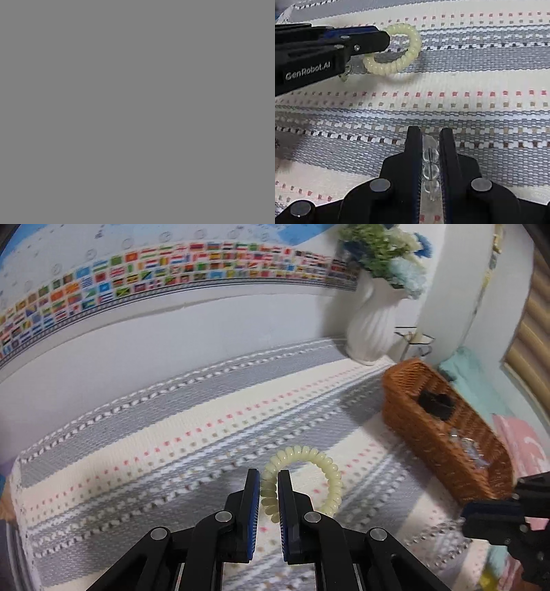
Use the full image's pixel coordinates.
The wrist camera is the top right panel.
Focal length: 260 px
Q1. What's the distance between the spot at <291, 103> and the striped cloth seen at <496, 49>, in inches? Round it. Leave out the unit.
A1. 11

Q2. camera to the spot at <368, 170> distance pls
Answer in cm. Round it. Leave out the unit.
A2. 24

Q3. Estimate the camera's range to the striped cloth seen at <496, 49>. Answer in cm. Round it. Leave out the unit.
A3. 28

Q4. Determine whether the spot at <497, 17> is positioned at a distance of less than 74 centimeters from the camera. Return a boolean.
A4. True

